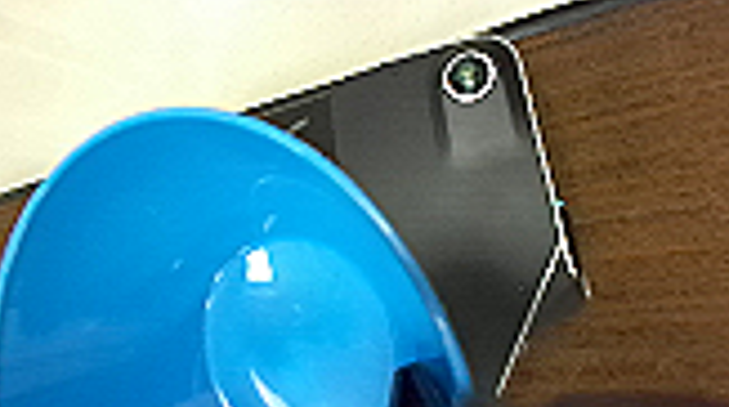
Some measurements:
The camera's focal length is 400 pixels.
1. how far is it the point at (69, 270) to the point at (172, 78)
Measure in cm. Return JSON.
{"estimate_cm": 91.2}
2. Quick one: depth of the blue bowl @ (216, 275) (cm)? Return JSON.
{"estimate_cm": 19.3}
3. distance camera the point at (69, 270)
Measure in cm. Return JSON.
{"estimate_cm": 16.4}
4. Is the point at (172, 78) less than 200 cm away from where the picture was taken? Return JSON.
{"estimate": true}
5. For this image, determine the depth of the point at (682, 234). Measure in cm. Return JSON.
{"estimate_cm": 55.7}
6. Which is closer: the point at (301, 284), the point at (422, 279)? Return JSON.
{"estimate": "point at (422, 279)"}
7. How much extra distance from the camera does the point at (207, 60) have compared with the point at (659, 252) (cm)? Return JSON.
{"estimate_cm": 33.9}
